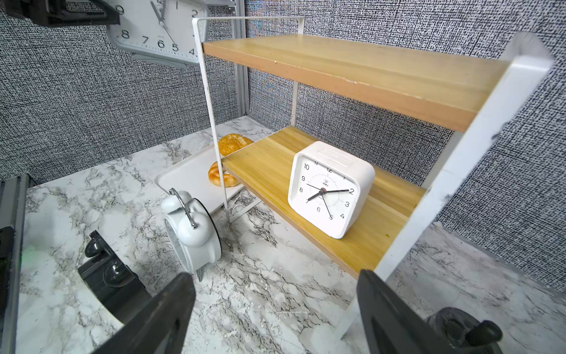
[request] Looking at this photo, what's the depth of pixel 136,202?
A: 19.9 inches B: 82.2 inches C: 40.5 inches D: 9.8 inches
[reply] A
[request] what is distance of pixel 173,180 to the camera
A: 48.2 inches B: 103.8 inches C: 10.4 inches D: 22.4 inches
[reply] D
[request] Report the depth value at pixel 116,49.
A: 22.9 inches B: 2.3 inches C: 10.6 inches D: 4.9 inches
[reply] A
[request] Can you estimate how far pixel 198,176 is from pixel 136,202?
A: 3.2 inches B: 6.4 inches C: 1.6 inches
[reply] B
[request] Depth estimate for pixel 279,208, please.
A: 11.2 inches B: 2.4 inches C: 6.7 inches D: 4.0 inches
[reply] A
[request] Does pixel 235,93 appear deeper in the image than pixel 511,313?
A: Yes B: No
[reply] A
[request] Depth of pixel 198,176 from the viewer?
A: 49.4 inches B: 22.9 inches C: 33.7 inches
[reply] B
